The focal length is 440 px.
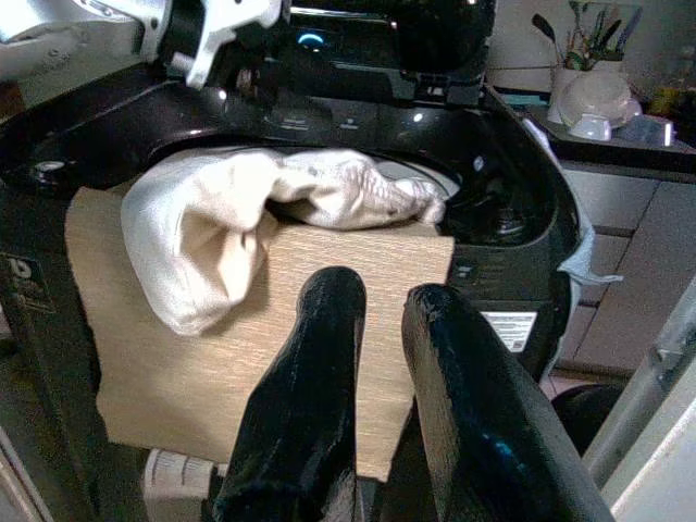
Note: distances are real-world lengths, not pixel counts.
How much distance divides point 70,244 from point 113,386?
15.9 cm

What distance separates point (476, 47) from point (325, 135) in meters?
0.261

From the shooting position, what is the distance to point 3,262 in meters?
0.416

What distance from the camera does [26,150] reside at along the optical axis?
0.422m

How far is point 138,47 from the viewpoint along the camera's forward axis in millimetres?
309

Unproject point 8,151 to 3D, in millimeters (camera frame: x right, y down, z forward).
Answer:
(-317, -99, 407)

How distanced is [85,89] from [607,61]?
117.9 cm

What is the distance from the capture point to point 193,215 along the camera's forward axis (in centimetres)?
28.8

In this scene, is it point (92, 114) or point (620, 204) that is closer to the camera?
point (92, 114)

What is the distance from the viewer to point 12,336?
18.41 inches

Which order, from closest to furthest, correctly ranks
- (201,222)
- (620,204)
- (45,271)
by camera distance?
(201,222)
(45,271)
(620,204)

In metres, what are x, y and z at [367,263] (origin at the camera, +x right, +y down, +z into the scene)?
(0.018, 0.006, 0.356)

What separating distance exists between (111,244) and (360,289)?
33.8 centimetres

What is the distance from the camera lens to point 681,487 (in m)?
0.324

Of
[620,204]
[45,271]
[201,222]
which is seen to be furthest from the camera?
[620,204]

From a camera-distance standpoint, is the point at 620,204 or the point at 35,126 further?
the point at 620,204

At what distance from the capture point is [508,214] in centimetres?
39.6

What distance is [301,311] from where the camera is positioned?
86mm

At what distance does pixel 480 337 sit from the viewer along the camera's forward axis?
7.4cm

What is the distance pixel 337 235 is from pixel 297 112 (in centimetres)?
41.7

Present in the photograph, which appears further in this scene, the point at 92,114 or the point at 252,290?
the point at 92,114

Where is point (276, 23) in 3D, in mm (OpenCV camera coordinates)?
(-46, -158, 292)

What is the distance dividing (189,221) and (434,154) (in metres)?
0.462
